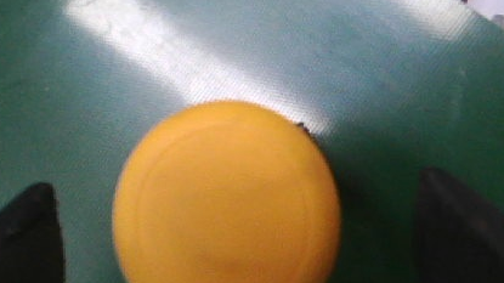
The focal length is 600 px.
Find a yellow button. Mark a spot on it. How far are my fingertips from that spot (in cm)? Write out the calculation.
Where the fingertips would meet: at (246, 222), depth ≈ 11.7 cm
Yellow button: at (227, 205), depth ≈ 10.9 cm
Ahead = object depth - fingertip depth = 10.9 - 11.7 = -0.8 cm
Right of the fingertips ≈ -0.4 cm
Down from the fingertips ≈ -0.5 cm
Total distance = sqrt(ahead^2 + right^2 + down^2) = sqrt((-0.8)^2 + (-0.4)^2 + (-0.5)^2) = 1.0 cm
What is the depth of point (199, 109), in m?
0.119
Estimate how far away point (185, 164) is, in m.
0.112
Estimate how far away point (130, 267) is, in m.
0.112
